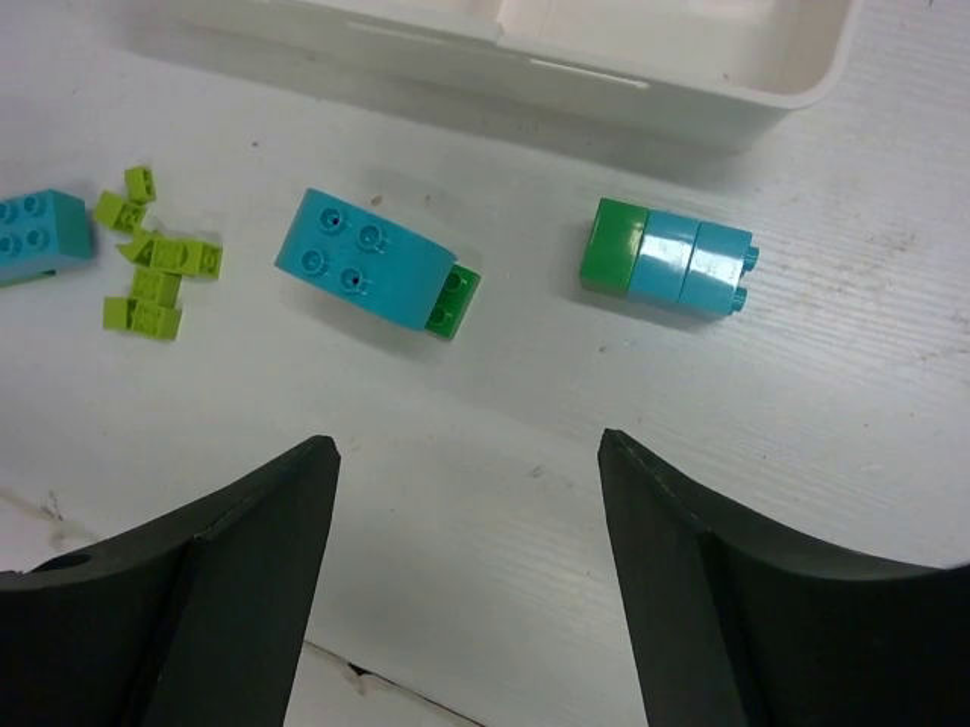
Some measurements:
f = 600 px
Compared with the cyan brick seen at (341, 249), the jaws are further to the right in the image.
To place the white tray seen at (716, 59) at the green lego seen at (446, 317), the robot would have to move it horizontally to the left in the image.
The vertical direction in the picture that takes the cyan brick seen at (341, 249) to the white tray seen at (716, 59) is up.
